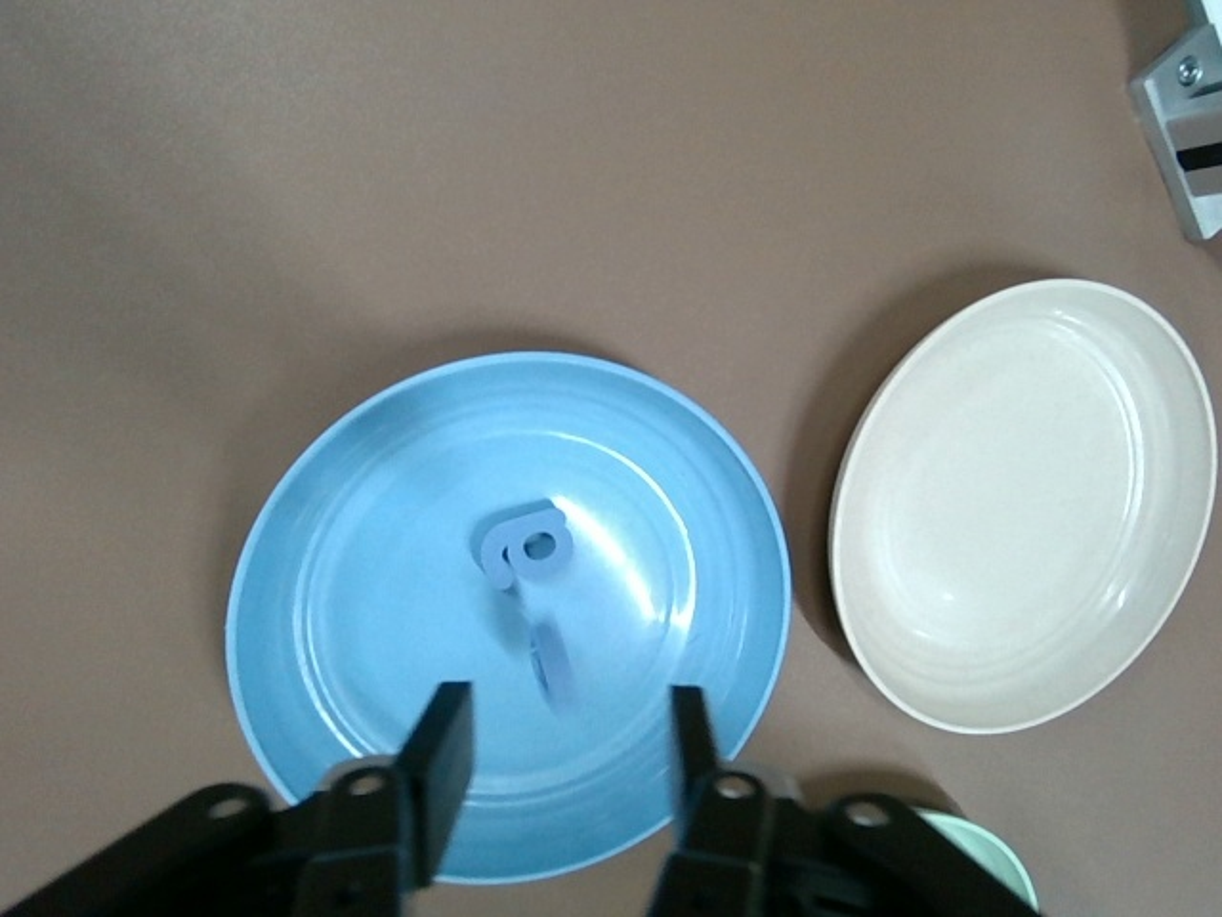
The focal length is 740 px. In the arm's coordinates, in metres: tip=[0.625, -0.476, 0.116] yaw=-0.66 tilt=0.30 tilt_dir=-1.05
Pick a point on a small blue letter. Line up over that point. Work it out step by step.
Small blue letter: pixel (522, 547)
Where the gripper would land: (504, 583)
Error right in the image ≈ 0.006 m
Error up in the image ≈ 0.014 m
Image right, in the arm's axes = (cos(yaw), sin(yaw)) = (cos(-0.66), sin(-0.66)) = (0.790, -0.613)
Image up, in the arm's axes = (-sin(yaw), cos(yaw)) = (0.613, 0.790)
Move = error right × image right + error up × image up = 0.006 × (0.790, -0.613) + 0.014 × (0.613, 0.790) = (0.013, 0.007) m
New position = tip + move = (0.625, -0.476) + (0.013, 0.007) = (0.638, -0.469) m
Distance to move = √(0.013² + 0.007²) = 0.015 m
Already lined up (within 0.02 m)? 0.015 < 0.02, so yes
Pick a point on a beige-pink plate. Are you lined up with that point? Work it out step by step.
Beige-pink plate: pixel (1032, 499)
Where the gripper would land: (504, 583)
Error right in the image ≈ 0.239 m
Error up in the image ≈ 0.008 m
Image right, in the arm's axes = (cos(yaw), sin(yaw)) = (cos(-0.66), sin(-0.66)) = (0.790, -0.613)
Image up, in the arm's axes = (-sin(yaw), cos(yaw)) = (0.613, 0.790)
Move = error right × image right + error up × image up = 0.239 × (0.790, -0.613) + 0.008 × (0.613, 0.790) = (0.194, -0.140) m
New position = tip + move = (0.625, -0.476) + (0.194, -0.140) = (0.819, -0.616) m
Distance to move = √(0.194² + (-0.140)²) = 0.239 m
Lined up (within 0.02 m)? 0.239 ≥ 0.02, so no
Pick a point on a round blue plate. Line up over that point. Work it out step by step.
Round blue plate: pixel (365, 495)
Where the gripper would land: (504, 583)
Error right in the image ≈ -0.045 m
Error up in the image ≈ 0.036 m
Image right, in the arm's axes = (cos(yaw), sin(yaw)) = (cos(-0.66), sin(-0.66)) = (0.790, -0.613)
Image up, in the arm's axes = (-sin(yaw), cos(yaw)) = (0.613, 0.790)
Move = error right × image right + error up × image up = -0.045 × (0.790, -0.613) + 0.036 × (0.613, 0.790) = (-0.013, 0.056) m
New position = tip + move = (0.625, -0.476) + (-0.013, 0.056) = (0.612, -0.420) m
Distance to move = √((-0.013)² + 0.056²) = 0.057 m
Already lined up (within 0.02 m)? 0.057 ≥ 0.02, so no
